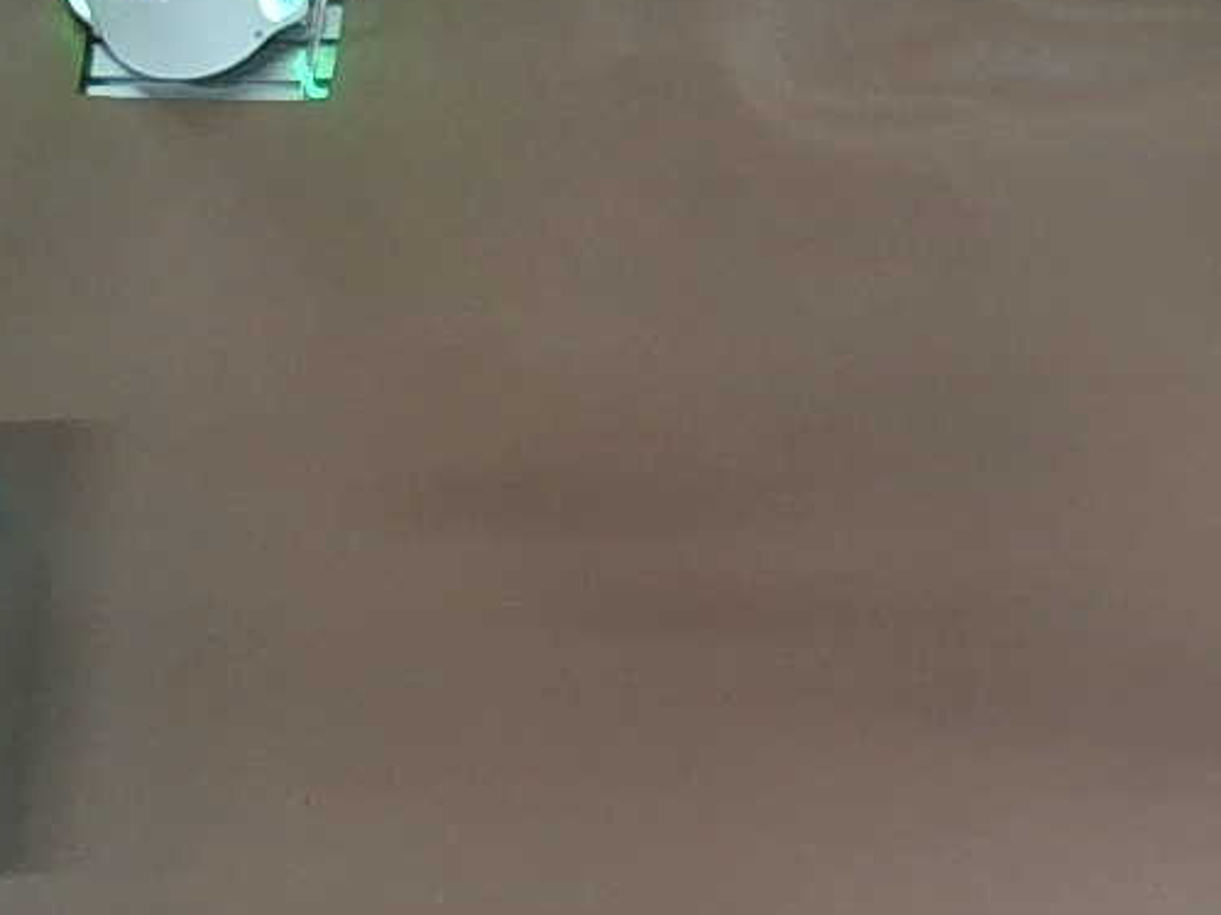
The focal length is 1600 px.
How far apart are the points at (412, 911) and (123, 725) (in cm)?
24.3
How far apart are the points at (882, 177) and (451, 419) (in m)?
0.37
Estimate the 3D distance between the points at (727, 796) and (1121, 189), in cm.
55.4
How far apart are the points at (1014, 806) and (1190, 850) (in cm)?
11.9
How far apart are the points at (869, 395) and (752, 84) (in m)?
0.28
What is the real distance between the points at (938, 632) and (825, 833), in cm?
16.1
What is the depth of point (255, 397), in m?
1.17
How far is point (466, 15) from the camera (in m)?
1.27
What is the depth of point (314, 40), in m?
1.26
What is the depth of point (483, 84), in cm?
125.2
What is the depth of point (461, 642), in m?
1.10
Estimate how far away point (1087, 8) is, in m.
1.25
